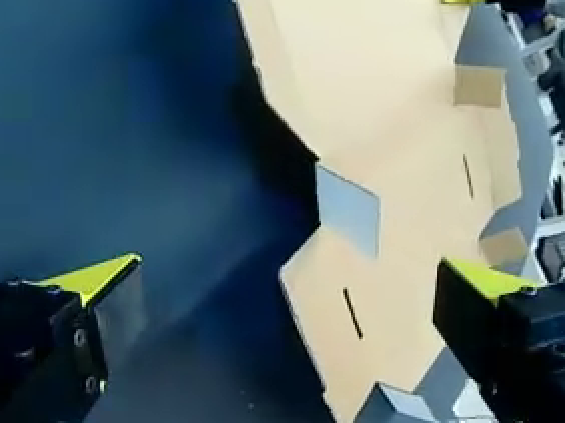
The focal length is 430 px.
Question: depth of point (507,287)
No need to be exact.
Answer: 0.09 m.

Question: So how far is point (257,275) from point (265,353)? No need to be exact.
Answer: 0.05 m.

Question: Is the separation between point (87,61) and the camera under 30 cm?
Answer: Yes.

